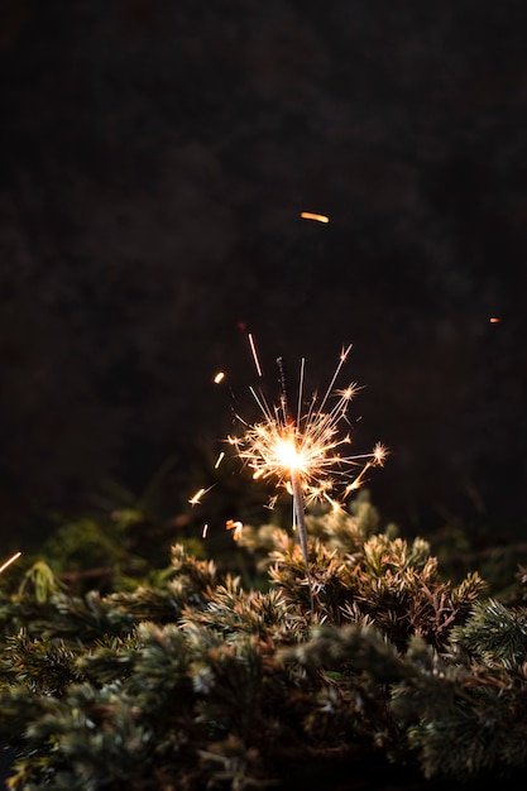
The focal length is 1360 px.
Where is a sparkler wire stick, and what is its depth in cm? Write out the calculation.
Position in the image: (303, 446)
Edges: (281, 358), (311, 610)
Span in the image = √((311 - 281)² + (610 - 358)²) = 254 px
Physical span ≈ 12.5 cm
Distance = focal length × physical span / span in the image = 1360 × 12.5 / 254 = 66.9 cm
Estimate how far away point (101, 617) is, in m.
0.689
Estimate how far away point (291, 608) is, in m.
0.640
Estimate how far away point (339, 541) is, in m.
0.709
